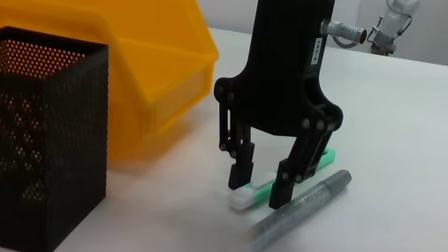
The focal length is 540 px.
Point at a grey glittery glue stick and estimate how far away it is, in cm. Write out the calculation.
Pixel: (300, 213)
Endpoints: (292, 199), (305, 219)
Size in pixels = √((305 - 292)² + (219 - 199)²) = 24 px
Physical size ≈ 1.6 cm
Depth = focal length · physical size / size in pixels = 540 · 1.6 / 24 = 36.0 cm
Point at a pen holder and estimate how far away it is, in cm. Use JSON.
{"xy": [40, 138], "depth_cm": 28.2}
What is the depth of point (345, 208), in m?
0.392
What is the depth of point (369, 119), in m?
0.552
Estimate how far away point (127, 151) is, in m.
0.399
